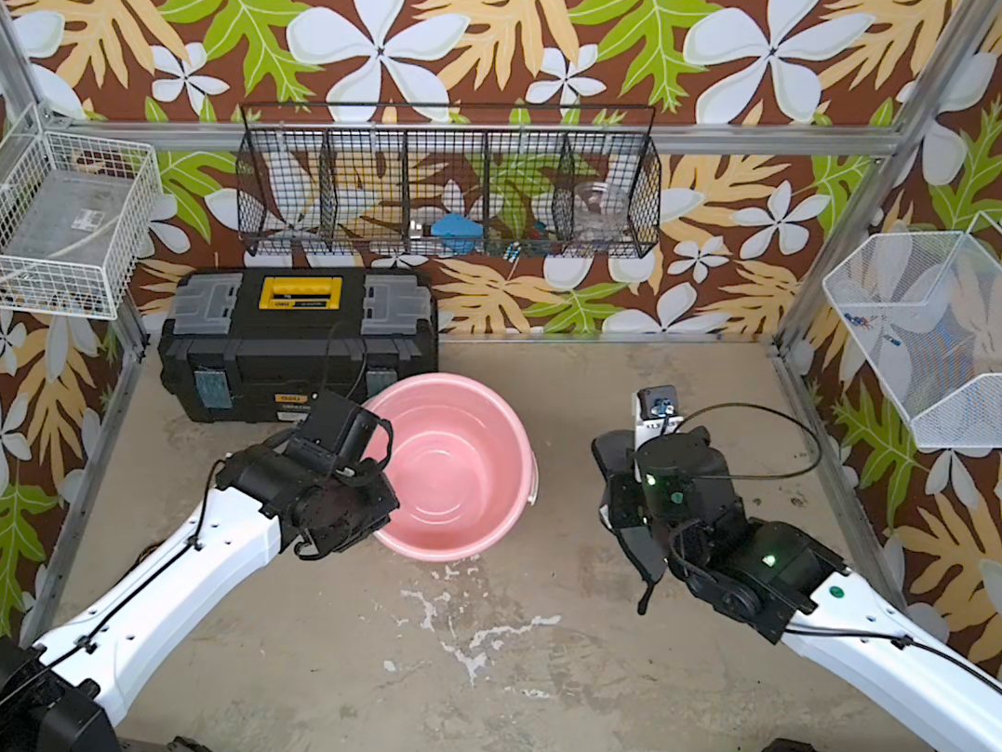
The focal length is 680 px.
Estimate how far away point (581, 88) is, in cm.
91.8
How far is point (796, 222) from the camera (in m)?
1.087
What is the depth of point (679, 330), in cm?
127.5
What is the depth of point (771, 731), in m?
0.822
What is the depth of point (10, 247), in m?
0.840
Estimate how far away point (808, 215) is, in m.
1.074
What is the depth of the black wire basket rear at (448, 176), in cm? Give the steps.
Physical size ≈ 19.2 cm
Edges: (448, 246), (449, 106)
Size in pixels = √((449 − 448)² + (246 − 106)²) = 140 px
Depth = focal length × physical size ÷ size in pixels = 680 × 19.2 ÷ 140 = 93.3 cm
